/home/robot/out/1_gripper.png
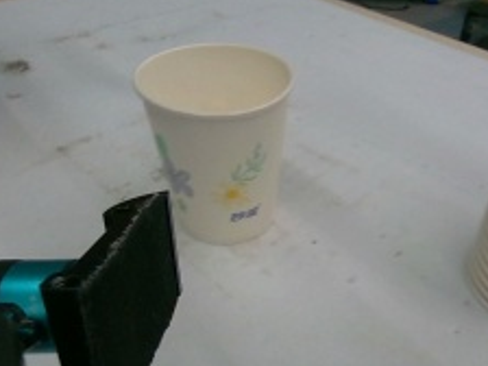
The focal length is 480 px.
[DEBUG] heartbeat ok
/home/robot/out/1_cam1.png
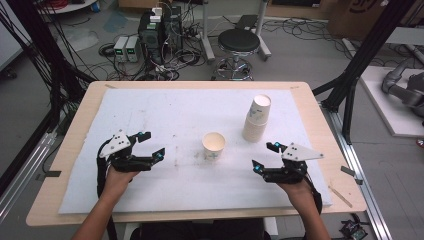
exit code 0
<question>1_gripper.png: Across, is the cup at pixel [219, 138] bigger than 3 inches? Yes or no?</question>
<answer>No.</answer>
